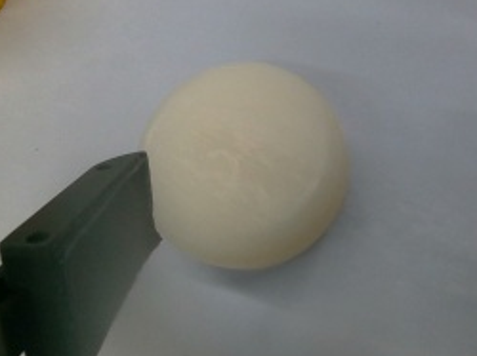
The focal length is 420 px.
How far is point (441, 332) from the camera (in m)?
0.134
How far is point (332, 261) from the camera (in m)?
0.146
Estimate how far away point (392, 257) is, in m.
0.144
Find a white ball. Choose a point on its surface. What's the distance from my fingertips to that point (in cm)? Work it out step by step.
Where the fingertips would meet: at (322, 168), depth ≈ 11.2 cm
White ball: at (247, 147), depth ≈ 12.5 cm
Forward = object depth − fingertip depth = 12.5 − 11.2 = 1.3 cm
Right of the fingertips ≈ -2.2 cm
Down from the fingertips ≈ -0.6 cm
Straight-line distance = √(forward² + right² + down²) = √(1.3² + (-2.2)² + (-0.6)²) = 2.6 cm
